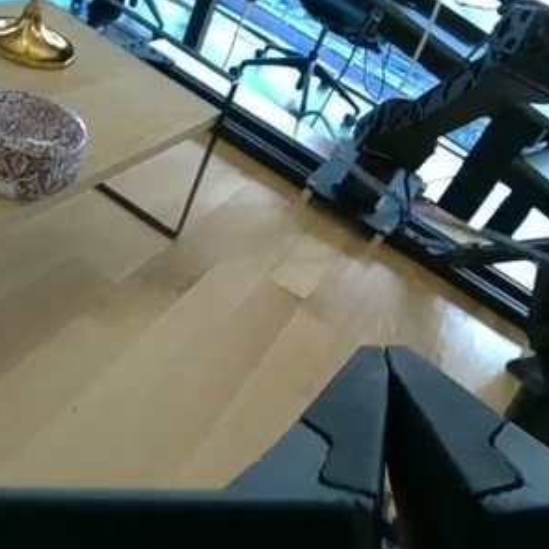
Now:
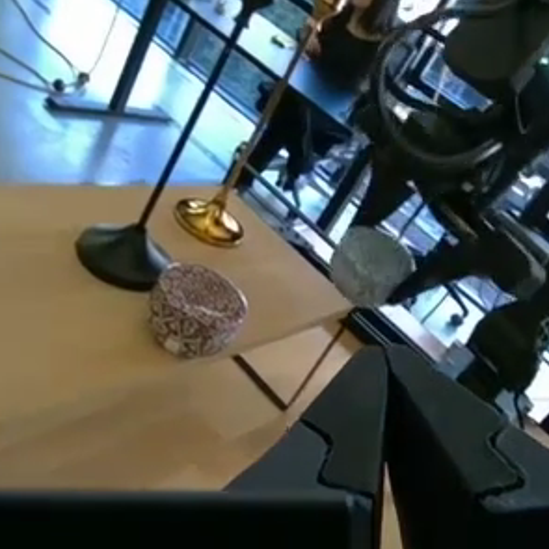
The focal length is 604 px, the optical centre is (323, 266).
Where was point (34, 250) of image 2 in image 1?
out of view
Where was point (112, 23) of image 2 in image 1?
out of view
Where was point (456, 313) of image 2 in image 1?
[348, 113]
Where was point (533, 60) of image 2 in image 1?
out of view
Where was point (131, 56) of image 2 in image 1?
out of view
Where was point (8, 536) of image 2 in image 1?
on the gripper
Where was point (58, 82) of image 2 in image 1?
out of view
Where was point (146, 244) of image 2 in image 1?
out of view
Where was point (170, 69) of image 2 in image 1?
out of view
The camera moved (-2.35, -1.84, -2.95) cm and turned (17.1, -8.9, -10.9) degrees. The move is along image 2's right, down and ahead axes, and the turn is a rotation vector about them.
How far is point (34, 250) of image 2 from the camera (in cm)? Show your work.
Match in image 1: out of view, so can't triangulate
Estimated depth ≈ 40.2 cm
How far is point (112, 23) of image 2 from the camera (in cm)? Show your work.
Match in image 1: out of view, so can't triangulate
Estimated depth ≈ 382.9 cm
